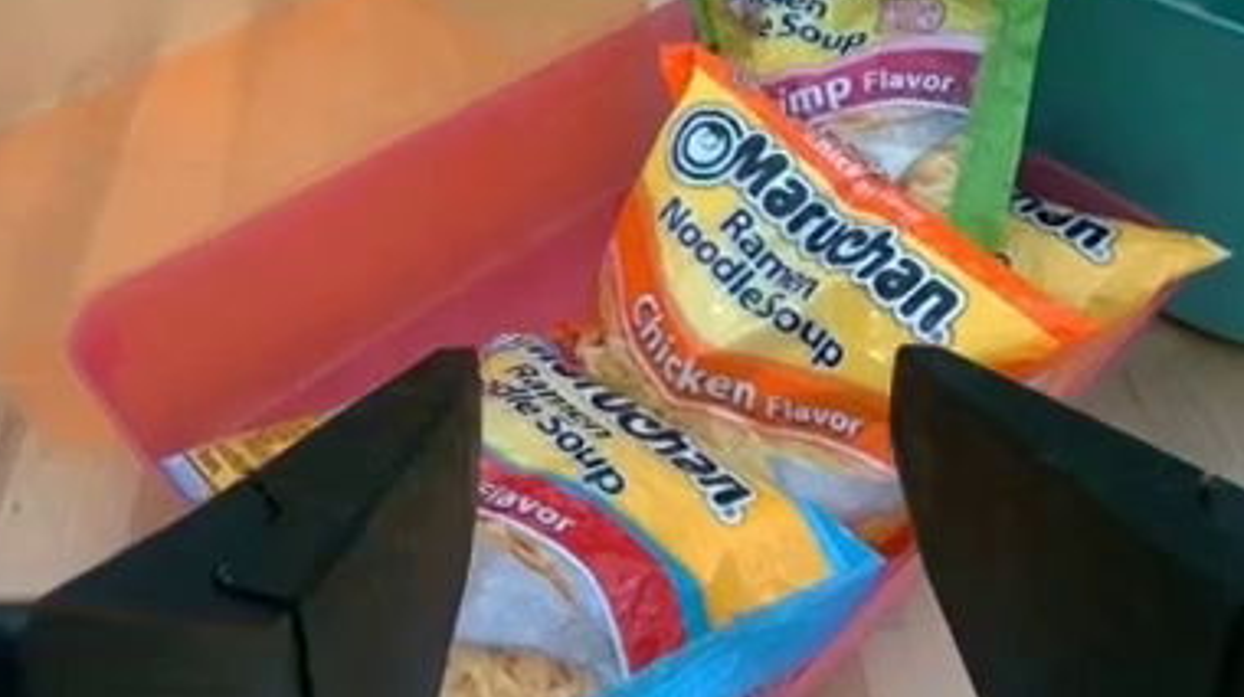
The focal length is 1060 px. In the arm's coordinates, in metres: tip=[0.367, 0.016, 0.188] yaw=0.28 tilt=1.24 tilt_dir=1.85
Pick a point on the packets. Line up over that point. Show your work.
Packets: pixel (790, 279)
Going straight down, the gripper lands: below the picture
Error right in the picture ≈ 0.041 m
Error up in the picture ≈ 0.116 m
Picture right, in the arm's axes = (cos(yaw), sin(yaw)) = (cos(0.28), sin(0.28)) = (0.961, 0.276)
Picture up, in the arm's axes = (-sin(yaw), cos(yaw)) = (-0.276, 0.961)
Move = error right · picture right + error up · picture up = 0.041 · (0.961, 0.276) + 0.116 · (-0.276, 0.961) = (0.007, 0.123) m
New position = tip + move = (0.367, 0.016) + (0.007, 0.123) = (0.374, 0.139) m
Distance to move = √(0.007² + 0.123²) = 0.123 m
Lined up to begin with (within 0.02 m)? 0.123 ≥ 0.02, so no
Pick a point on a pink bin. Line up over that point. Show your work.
Pink bin: pixel (348, 279)
Going straight down, the gripper lands: below the picture
Error right in the picture ≈ -0.082 m
Error up in the picture ≈ 0.163 m
Picture right, in the arm's axes = (cos(yaw), sin(yaw)) = (cos(0.28), sin(0.28)) = (0.961, 0.276)
Picture up, in the arm's axes = (-sin(yaw), cos(yaw)) = (-0.276, 0.961)
Move = error right · picture right + error up · picture up = -0.082 · (0.961, 0.276) + 0.163 · (-0.276, 0.961) = (-0.124, 0.134) m
New position = tip + move = (0.367, 0.016) + (-0.124, 0.134) = (0.243, 0.150) m
Distance to move = √((-0.124)² + 0.134²) = 0.183 m
Lined up to begin with (within 0.02 m)? 0.183 ≥ 0.02, so no
